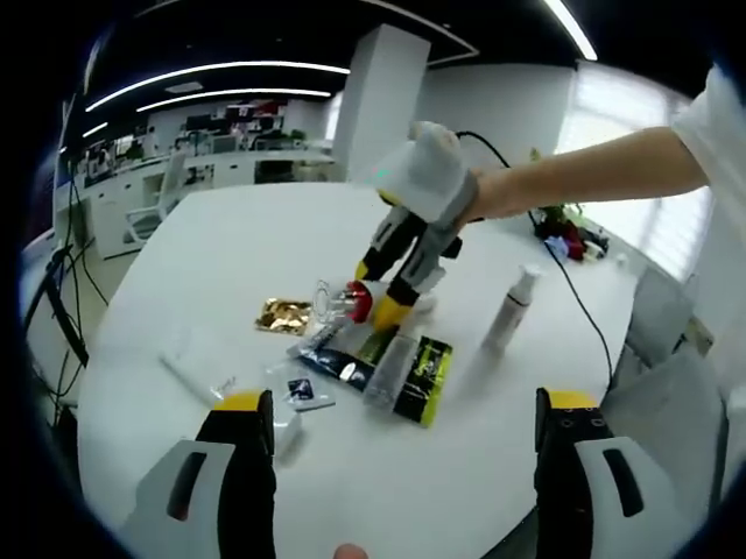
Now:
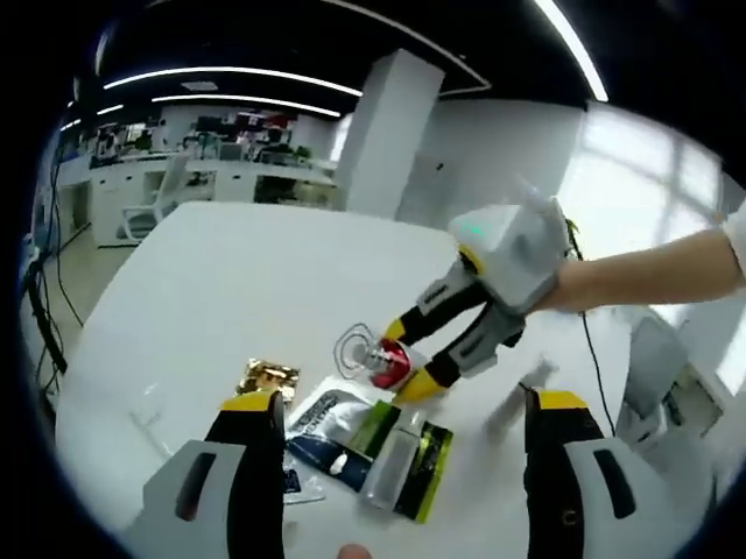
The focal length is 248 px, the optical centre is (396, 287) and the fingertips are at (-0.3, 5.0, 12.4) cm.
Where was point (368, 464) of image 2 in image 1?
[371, 374]
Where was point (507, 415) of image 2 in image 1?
[501, 328]
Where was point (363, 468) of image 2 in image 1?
[367, 377]
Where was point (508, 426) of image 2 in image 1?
[505, 342]
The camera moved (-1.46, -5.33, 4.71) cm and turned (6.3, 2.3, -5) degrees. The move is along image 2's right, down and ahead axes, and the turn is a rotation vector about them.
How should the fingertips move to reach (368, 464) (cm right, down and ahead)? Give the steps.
Same point in image 1: (371, 374)
Lens distortion: too large to triangulate
Estimated depth ≈ 18.4 cm
Right of the camera ≈ -2.6 cm
Down from the camera ≈ 16.2 cm
From the fingertips = (right, down, depth) − fingertips = (-2.6, 16.2, 18.4) − (-0.3, 5.0, 12.4) = (-2.3, 11.2, 6.0) cm
If I closed now, would that point be between the fingertips? no
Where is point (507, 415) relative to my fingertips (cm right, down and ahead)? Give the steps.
Same point in image 1: (501, 328)
Lens distortion: too large to triangulate
Estimated depth ≈ 23.8 cm
Right of the camera ≈ 12.8 cm
Down from the camera ≈ 14.8 cm
From the fingertips = (right, down, depth) − fingertips = (12.8, 14.8, 23.8) − (-0.3, 5.0, 12.4) = (13.1, 9.8, 11.4) cm
If I closed now, would that point be between the fingertips? no
